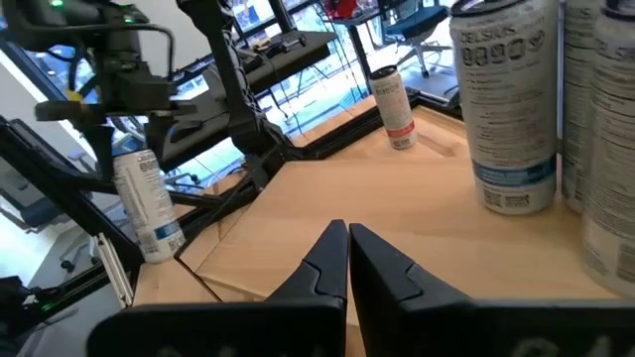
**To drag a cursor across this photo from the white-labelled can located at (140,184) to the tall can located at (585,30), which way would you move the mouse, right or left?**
Right.

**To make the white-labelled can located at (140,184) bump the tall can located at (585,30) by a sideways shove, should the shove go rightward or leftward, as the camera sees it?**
Rightward.

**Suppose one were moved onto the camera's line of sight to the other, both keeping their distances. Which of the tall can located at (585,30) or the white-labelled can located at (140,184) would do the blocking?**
The tall can.

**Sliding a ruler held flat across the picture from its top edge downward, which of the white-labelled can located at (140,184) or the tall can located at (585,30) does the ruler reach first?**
The tall can.

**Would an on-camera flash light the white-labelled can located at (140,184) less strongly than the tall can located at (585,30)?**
Yes.

